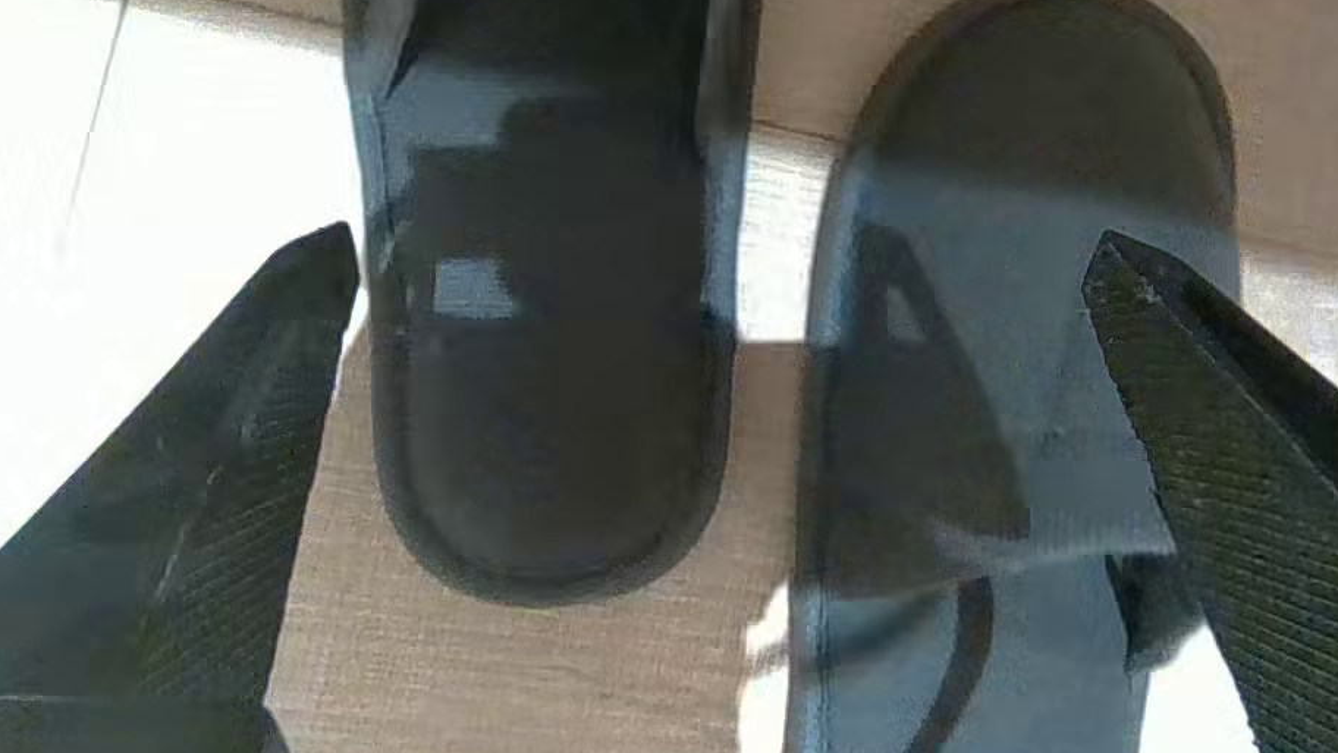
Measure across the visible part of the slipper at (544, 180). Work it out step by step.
Actual span ~ 9.0 cm
Endpoints: (364, 180), (741, 180)
Span in the image = 741 - 364 = 377 px
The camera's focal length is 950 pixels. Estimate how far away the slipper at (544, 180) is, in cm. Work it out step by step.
Distance from the camera = focal length * actual span / span in the image = 950 * 9.0 / 377 = 22.7 cm
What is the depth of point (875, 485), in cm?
23.6
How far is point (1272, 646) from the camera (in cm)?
8.8
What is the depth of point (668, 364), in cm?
22.7
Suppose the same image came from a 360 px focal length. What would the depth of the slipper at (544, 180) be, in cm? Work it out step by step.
Distance from the camera = focal length * actual span / span in the image = 360 * 9.0 / 377 = 8.6 cm
